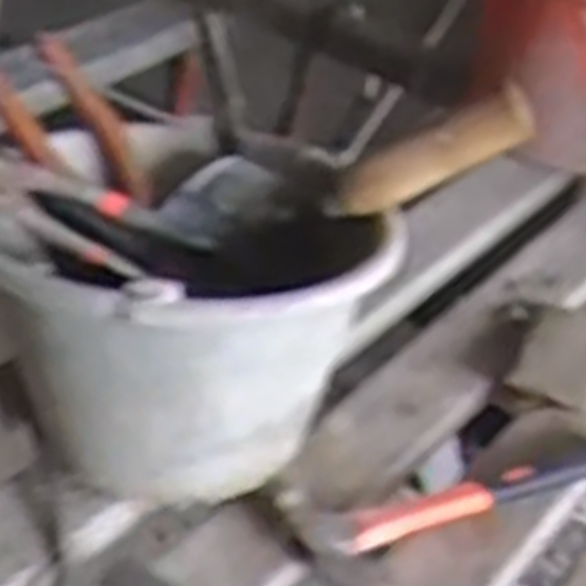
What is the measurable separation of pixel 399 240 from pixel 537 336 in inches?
10.39

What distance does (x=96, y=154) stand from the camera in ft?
2.69

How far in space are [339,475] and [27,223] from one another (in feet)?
0.84

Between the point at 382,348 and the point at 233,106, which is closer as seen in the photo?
the point at 233,106

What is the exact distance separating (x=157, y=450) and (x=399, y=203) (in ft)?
0.66

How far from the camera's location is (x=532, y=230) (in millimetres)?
1138

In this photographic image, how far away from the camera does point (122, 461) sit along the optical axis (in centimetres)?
73.0

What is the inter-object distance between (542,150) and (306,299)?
25.75 inches

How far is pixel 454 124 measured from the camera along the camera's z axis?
721 mm

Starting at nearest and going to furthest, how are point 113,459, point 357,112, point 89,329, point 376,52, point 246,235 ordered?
point 89,329, point 113,459, point 246,235, point 376,52, point 357,112

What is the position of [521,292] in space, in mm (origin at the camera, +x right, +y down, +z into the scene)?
(184, -1, 1018)

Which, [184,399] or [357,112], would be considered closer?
[184,399]

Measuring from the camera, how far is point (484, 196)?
1100 millimetres

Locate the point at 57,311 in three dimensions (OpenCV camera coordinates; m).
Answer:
(-0.121, 0.010, 0.666)

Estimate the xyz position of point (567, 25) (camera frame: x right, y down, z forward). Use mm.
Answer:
(245, -238, 1146)

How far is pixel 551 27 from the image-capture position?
1.16 meters

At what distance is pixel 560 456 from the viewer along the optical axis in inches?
34.23

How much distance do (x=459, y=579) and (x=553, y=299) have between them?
0.35 metres

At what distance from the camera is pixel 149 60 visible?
1321 millimetres

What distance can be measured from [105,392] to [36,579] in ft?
0.36

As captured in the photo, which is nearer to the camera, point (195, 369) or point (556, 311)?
point (195, 369)

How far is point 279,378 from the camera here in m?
0.71

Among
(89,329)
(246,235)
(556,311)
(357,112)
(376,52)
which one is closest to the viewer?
(89,329)
